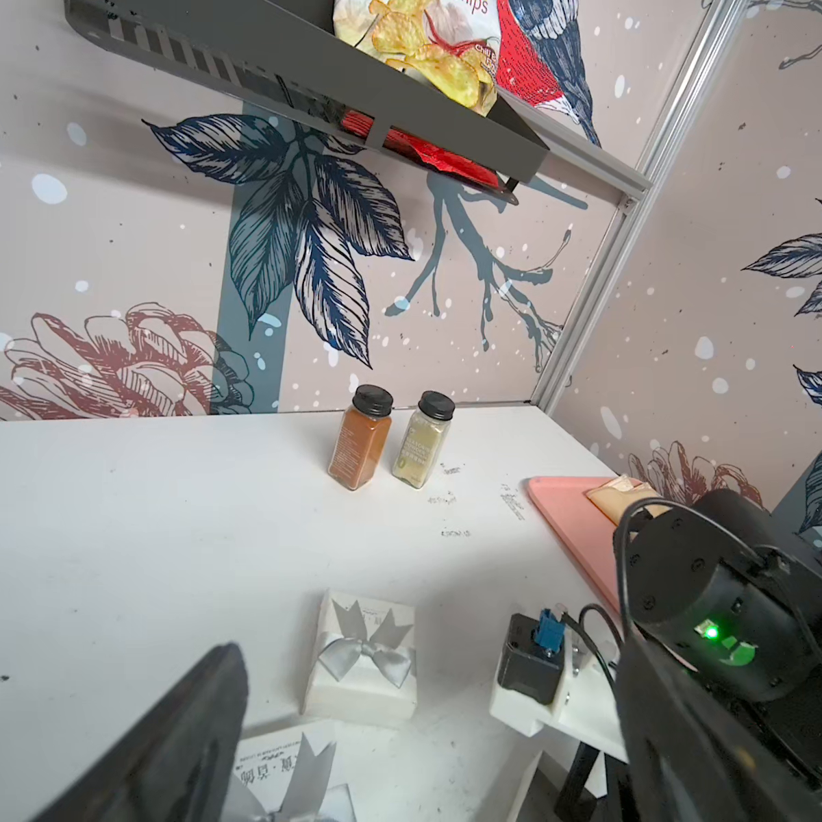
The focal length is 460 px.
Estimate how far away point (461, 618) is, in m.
0.43
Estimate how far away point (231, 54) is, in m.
0.30
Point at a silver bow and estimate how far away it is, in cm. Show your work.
Location: (379, 646)
Edges: (337, 638), (411, 657)
Apparent size = sqrt((411 - 337)**2 + (657 - 638)**2) = 76 px
True size ~ 5.6 cm
Depth = focal length * true size / apparent size = 460 * 5.6 / 76 = 33.9 cm
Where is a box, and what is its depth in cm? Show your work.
Location: (361, 689)
Edges: (313, 651), (415, 668)
Apparent size = sqrt((415 - 313)**2 + (668 - 651)**2) = 103 px
True size ~ 7.2 cm
Depth = focal length * true size / apparent size = 460 * 7.2 / 103 = 32.2 cm
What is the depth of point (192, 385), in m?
0.56
